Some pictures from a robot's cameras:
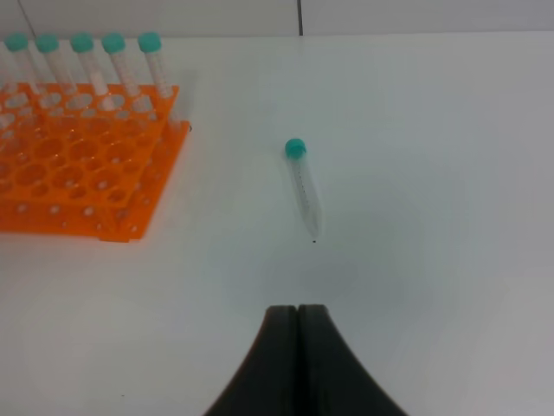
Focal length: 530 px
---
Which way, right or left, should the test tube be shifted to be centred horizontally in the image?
right
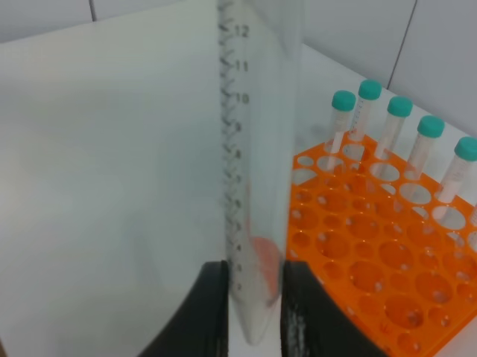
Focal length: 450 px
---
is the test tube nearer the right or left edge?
right
